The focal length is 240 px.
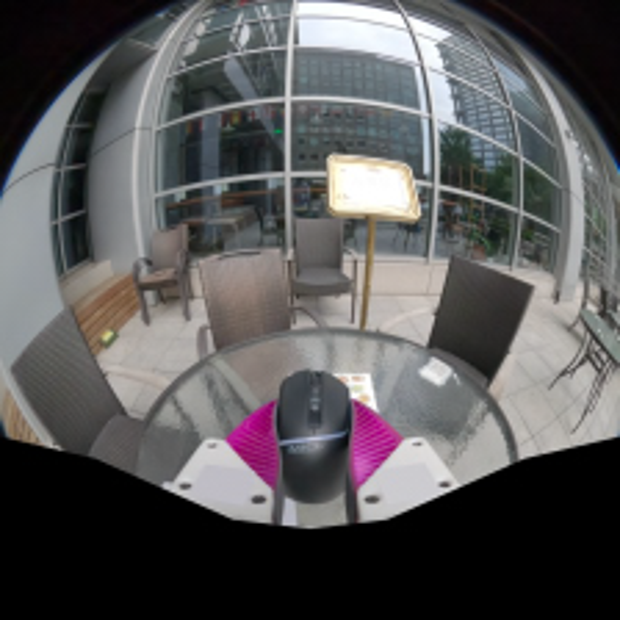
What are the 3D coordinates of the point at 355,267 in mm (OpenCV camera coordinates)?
(400, -373, 2103)

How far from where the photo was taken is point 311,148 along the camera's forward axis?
2.277 m

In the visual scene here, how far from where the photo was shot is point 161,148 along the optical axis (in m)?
2.171

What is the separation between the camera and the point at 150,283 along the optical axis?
7.084ft

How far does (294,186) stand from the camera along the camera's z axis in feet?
8.127

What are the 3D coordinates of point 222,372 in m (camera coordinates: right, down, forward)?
(-0.246, 0.177, 0.633)

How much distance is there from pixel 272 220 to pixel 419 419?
271.9cm

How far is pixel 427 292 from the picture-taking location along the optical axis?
295.2cm

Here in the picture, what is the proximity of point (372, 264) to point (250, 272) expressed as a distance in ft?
2.226

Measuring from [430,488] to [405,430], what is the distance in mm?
473

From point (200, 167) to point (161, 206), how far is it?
748 millimetres

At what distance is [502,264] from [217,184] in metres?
4.233

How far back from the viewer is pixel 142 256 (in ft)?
7.975

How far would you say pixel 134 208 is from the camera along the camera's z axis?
2114mm

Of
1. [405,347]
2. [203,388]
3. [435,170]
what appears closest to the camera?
[203,388]

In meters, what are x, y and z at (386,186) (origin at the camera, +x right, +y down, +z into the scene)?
(0.350, -0.566, 0.981)

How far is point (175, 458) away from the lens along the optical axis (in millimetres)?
375

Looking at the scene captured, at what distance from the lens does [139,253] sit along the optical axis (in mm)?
2373

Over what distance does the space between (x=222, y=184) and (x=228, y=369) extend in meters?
2.661

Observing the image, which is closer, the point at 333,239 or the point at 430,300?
the point at 333,239

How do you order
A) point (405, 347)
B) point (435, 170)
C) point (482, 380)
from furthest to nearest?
point (435, 170)
point (482, 380)
point (405, 347)

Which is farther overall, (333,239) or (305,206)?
(305,206)

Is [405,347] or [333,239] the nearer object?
[405,347]
